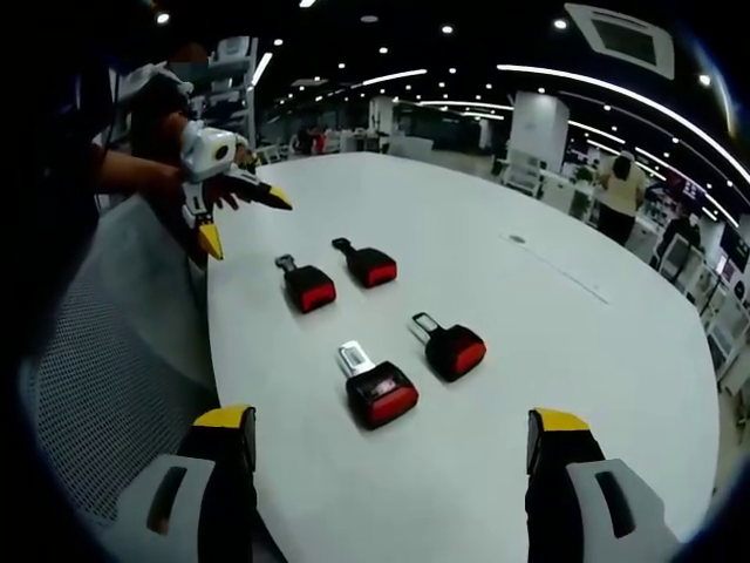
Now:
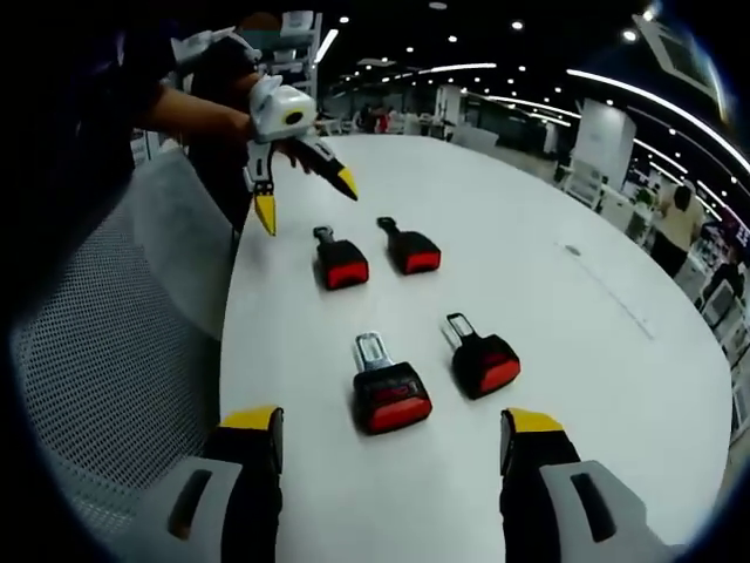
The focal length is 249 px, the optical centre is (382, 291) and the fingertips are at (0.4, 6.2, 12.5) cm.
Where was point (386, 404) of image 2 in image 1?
[379, 399]
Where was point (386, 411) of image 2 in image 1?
[380, 405]
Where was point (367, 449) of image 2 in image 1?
[370, 442]
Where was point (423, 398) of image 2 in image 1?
[409, 388]
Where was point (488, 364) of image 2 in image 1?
[457, 350]
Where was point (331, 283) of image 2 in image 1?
[304, 306]
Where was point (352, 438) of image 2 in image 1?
[355, 433]
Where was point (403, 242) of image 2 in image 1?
[361, 259]
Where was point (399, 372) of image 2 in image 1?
[383, 371]
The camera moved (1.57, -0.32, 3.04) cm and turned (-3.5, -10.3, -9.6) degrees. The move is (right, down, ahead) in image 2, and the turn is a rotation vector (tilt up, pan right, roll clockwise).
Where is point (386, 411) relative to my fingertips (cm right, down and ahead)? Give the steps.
Same point in image 1: (380, 405)
Lens distortion: small
Corrected for the turn = (380, 405) rotated by (3.5, 10.3, 9.6) degrees = (407, 390)
Disparity in x = 407 - 386 = 21 px
Pixels from centre = 407 - 382 = 25 px
Depth = (focal length * move right - pixels from centre * move ahead) / disparity = (249 * 1.57 - 25 * 3.04) / 21 = (390.93 - 76) / 21 = 314.93 / 21 = 15.0 cm
Right of the camera: about 0.2 cm
Down from the camera: about 7.8 cm
Offset = (right, down, depth) - fingertips = (0.2, 7.8, 15.0) - (0.4, 6.2, 12.5) = (-0.2, 1.6, 2.5) cm
Would closing now pinch that exact spot? no
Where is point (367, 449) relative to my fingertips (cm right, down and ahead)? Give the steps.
Same point in image 1: (370, 442)
Lens distortion: too large to triangulate
Estimated depth: about 15.9 cm
Right of the camera: about -1.1 cm
Down from the camera: about 11.8 cm
Offset = (right, down, depth) - fingertips = (-1.1, 11.8, 15.9) - (0.4, 6.2, 12.5) = (-1.5, 5.6, 3.4) cm
Would closing now pinch that exact spot? no
